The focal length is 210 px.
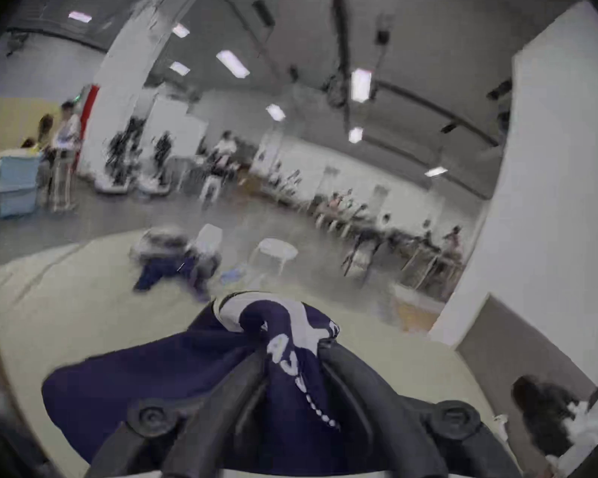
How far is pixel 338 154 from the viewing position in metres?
7.949

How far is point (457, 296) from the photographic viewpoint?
4.224 feet

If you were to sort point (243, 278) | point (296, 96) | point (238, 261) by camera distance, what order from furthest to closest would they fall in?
point (296, 96)
point (238, 261)
point (243, 278)

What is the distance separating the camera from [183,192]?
4570mm

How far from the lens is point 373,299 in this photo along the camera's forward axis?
108.49 inches

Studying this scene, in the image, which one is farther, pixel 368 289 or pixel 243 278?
pixel 368 289

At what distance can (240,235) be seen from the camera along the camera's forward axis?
3342 mm

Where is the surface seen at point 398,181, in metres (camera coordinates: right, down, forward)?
(3.888, -2.273, 7.597)

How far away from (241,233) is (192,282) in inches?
108.51

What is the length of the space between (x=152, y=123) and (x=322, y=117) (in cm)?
660.3

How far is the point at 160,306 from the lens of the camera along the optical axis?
600 mm

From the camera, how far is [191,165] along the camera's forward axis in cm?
434.6

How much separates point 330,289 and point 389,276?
2315 mm

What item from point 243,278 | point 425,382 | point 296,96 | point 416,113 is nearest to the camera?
point 425,382

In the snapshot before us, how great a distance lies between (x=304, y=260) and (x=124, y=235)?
2.690m

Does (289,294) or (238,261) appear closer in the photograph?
(289,294)

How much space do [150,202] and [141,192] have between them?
0.415 meters

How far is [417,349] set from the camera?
0.896 meters

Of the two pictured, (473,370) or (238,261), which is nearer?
(473,370)

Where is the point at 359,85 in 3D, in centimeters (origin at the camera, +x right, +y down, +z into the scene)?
(119.8, -317.0, 352.3)

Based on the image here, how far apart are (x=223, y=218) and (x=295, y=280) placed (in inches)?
83.92

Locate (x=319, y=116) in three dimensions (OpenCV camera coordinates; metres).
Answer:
(0.799, -5.139, 7.975)

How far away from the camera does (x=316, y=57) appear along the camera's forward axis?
211.86 inches
